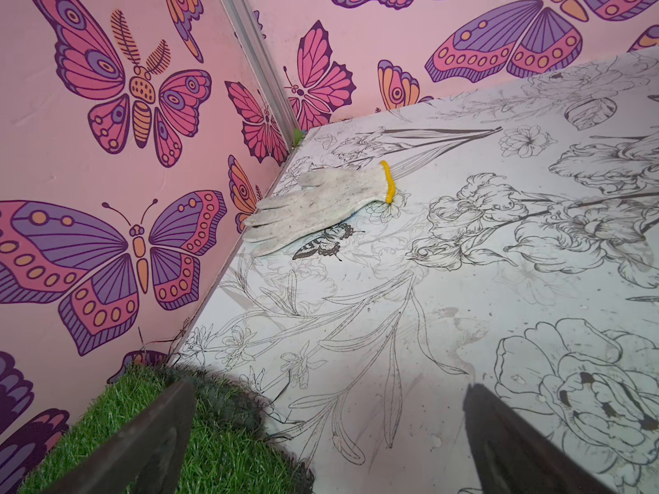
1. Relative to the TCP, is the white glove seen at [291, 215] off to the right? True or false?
false
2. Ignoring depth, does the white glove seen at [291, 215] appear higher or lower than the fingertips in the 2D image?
higher
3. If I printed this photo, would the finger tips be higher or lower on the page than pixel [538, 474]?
higher
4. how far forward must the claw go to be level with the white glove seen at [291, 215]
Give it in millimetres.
308
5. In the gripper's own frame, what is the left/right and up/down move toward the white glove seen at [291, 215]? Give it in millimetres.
left: 46, down: 57
